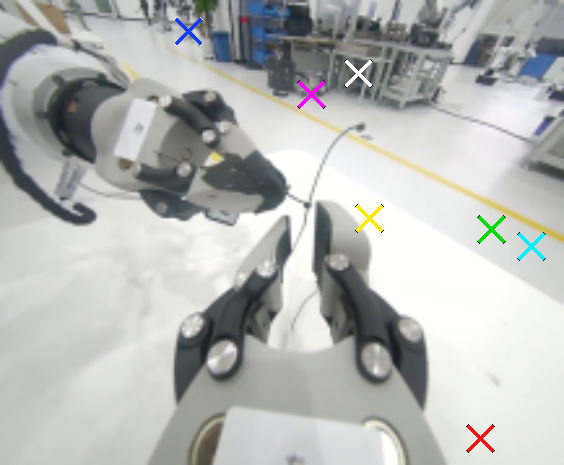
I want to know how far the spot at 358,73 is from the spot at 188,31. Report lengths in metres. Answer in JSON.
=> {"value_m": 4.59}
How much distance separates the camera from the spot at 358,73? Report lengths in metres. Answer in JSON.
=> {"value_m": 3.28}
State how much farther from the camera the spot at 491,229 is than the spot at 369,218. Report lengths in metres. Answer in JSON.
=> {"value_m": 0.94}
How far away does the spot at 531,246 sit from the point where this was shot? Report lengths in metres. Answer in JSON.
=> {"value_m": 1.21}
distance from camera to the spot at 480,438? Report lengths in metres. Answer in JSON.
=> {"value_m": 0.18}
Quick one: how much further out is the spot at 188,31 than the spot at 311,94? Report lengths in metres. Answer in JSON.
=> {"value_m": 1.57}
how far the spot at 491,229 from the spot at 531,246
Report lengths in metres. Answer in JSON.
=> {"value_m": 0.23}
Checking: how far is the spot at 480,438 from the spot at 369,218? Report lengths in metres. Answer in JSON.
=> {"value_m": 0.29}
